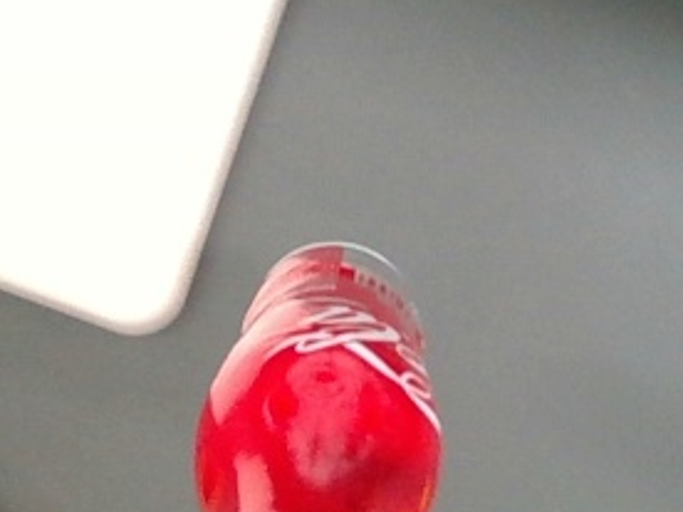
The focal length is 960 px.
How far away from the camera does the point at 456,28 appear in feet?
1.800

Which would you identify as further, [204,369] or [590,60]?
[204,369]

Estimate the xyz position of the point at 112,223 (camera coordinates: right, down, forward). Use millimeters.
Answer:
(-137, -19, 573)

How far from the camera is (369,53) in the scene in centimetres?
55.2

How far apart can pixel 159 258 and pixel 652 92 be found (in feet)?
1.000

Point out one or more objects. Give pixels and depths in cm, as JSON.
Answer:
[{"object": "bottle", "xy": [317, 421], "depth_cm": 16.1}]

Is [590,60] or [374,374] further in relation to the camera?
[590,60]

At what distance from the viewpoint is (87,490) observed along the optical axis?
599 millimetres

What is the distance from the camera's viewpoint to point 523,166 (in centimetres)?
55.9

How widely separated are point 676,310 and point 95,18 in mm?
383

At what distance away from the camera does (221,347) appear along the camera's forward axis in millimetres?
582

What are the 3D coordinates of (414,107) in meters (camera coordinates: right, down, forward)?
(0.042, -0.086, 0.556)

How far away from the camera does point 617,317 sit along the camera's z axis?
0.570 metres

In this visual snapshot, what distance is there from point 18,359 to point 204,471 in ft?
1.485

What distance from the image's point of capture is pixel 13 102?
22.23 inches

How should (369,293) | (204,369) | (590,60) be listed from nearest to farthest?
(369,293) → (590,60) → (204,369)

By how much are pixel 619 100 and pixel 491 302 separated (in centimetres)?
14.0

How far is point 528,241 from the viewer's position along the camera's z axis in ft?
1.853
